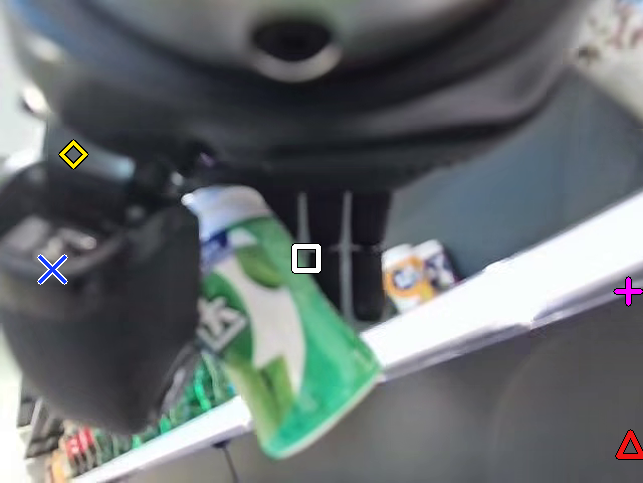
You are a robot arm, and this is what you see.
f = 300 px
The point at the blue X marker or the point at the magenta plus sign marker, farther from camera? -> The point at the magenta plus sign marker.
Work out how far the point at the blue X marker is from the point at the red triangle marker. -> Around 23.2 centimetres.
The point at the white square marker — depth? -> Around 11.9 centimetres.
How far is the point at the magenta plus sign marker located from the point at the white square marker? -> Around 14.8 centimetres.
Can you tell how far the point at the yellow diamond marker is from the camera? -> Around 5.3 centimetres.
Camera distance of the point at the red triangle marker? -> Around 14.3 centimetres.
